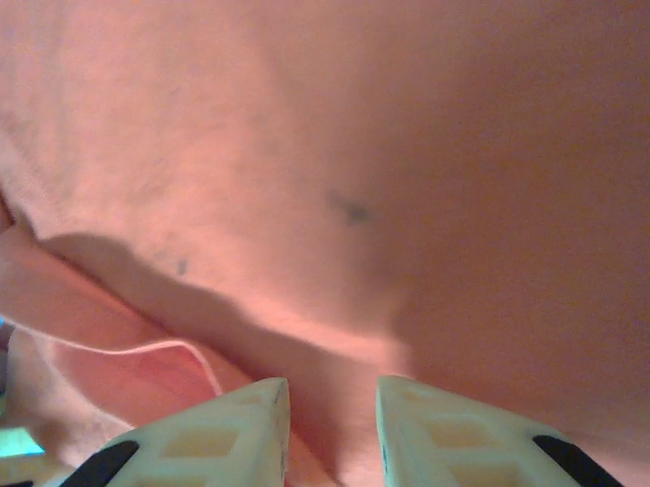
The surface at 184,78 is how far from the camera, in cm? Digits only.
10.4
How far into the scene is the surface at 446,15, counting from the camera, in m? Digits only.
0.070
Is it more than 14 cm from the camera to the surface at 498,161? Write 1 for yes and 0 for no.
0
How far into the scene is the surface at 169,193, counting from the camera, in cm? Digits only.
12.2
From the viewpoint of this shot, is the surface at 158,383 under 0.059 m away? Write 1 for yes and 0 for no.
0
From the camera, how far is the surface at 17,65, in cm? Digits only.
13.8
